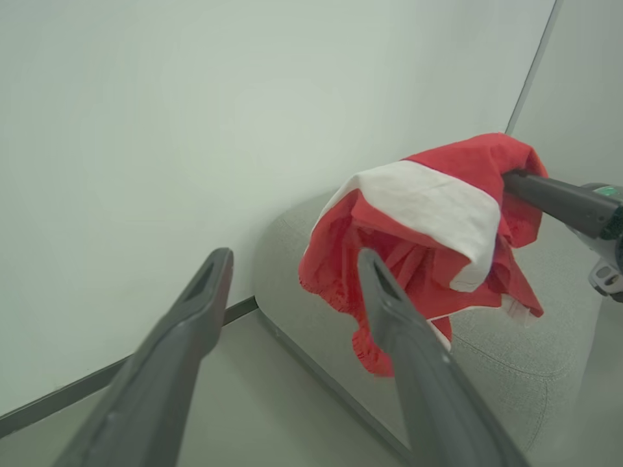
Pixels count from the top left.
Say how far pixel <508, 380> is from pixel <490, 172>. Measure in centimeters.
30.9cm
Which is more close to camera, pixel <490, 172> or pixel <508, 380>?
pixel <490, 172>
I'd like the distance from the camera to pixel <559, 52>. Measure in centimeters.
127.5cm
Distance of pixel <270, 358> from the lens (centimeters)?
71.7cm
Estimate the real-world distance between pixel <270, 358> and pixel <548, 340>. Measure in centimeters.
52.8cm
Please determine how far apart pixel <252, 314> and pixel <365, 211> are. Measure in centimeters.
70.3cm
